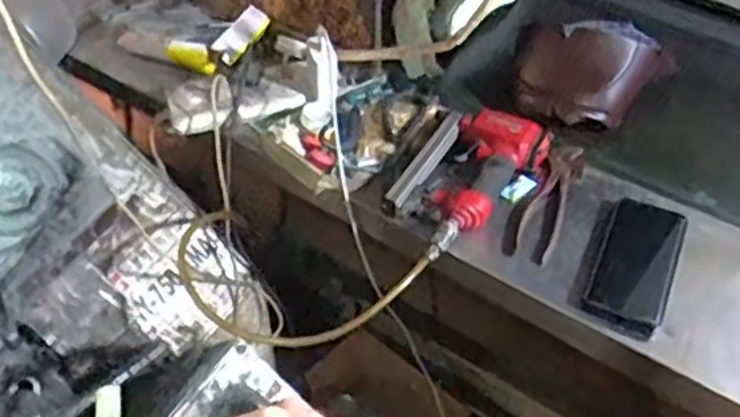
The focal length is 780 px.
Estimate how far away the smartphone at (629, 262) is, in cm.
80.8
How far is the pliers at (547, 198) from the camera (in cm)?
88.1
